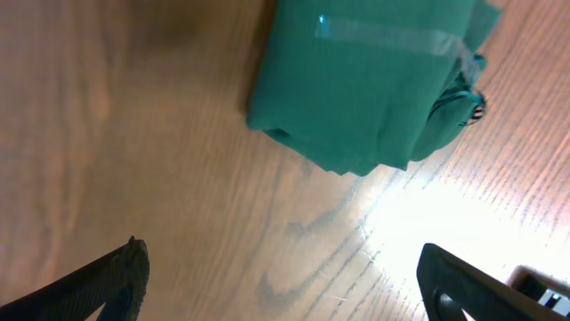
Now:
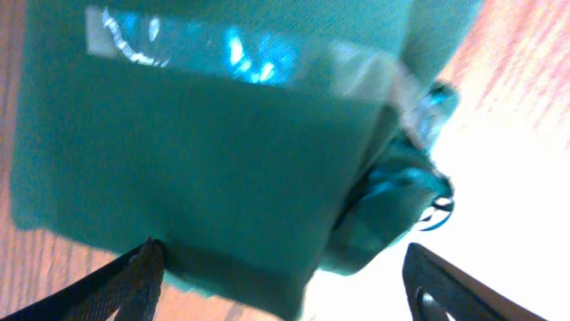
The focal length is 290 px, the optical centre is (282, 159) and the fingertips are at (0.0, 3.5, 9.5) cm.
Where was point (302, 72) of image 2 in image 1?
[420, 45]
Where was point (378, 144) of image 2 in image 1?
[449, 78]
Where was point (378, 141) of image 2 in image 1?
[450, 76]
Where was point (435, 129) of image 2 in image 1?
[475, 76]
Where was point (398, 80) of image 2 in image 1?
[462, 49]
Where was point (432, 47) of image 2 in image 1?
[477, 35]
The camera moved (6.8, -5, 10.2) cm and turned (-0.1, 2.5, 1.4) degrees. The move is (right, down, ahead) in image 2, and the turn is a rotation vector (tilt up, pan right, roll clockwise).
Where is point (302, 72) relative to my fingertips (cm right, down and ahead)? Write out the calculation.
Match in image 1: (420, 45)
Lens distortion: small
Without the rotation = (420, 45) rotated by (0.1, -2.5, -1.4) degrees = (402, 43)
Parallax in x = 402 - 302 = 100 px
Pixels from centre = 402 - 282 = 120 px
Depth = (focal length × move right - pixels from centre × move ahead) / parallax = (290 × 6.8 - 120 × 10.2) / 100 = (1972 - 1224) / 100 = 748 / 100 = 7.5 cm
Right of the camera = (x - centre x) × depth / focal length = (302 - 282) × 7.5 / 290 = 0.5 cm
Down from the camera = (y - centre y) × depth / focal length = (72 - 159) × 7.5 / 290 = -2.2 cm
Offset = (right, down, depth) - fingertips = (0.5, -2.2, 7.5) - (0.0, 3.5, 9.5) = (0.5, -5.7, -2.0) cm
If I closed now, would that point be between the fingertips? no
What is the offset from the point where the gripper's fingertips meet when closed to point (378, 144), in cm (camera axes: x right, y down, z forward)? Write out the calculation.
Match in image 1: (449, 78)
Lens distortion: small
Without the rotation = (449, 78) rotated by (0.1, -2.5, -1.4) degrees = (431, 76)
Parallax in y = 76 - 144 = -68 px
Pixels from centre = 76 - 159 = -83 px
Depth = (focal length × move down - pixels from centre × move ahead) / parallax = (290 × (-5) - (-83) × 10.2) / (-68) = (-1450 - (-846.6)) / (-68) = -603.4 / (-68) = 8.9 cm
Right of the camera = (x - centre x) × depth / focal length = (378 - 282) × 8.9 / 290 = 2.9 cm
Down from the camera = (y - centre y) × depth / focal length = (144 - 159) × 8.9 / 290 = -0.5 cm
Offset = (right, down, depth) - fingertips = (2.9, -0.5, 8.9) - (0.0, 3.5, 9.5) = (2.9, -4.0, -0.6) cm
If I closed now, would that point be between the fingertips? no
